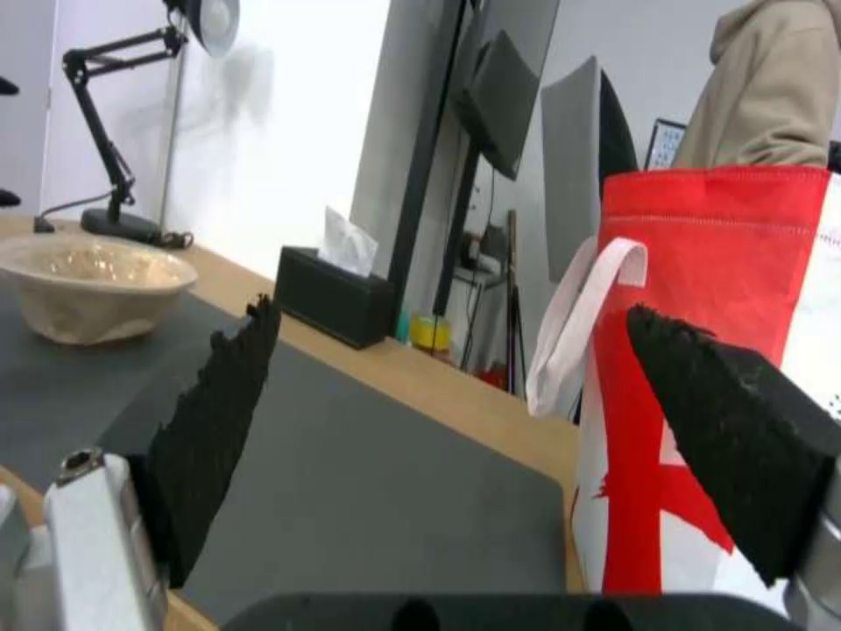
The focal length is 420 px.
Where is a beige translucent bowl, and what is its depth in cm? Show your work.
Pixel: (88, 290)
Edge pixels: (98, 237), (98, 343)
Size in pixels = 343 − 237 = 106 px
Real size ≈ 12.9 cm
Depth = focal length × real size ÷ size in pixels = 420 × 12.9 ÷ 106 = 51.1 cm
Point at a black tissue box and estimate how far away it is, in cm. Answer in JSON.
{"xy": [346, 305], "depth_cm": 78.5}
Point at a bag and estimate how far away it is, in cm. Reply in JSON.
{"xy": [737, 246], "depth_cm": 23.4}
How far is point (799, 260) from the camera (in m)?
0.218
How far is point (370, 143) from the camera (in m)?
0.969
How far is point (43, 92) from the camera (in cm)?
116.7
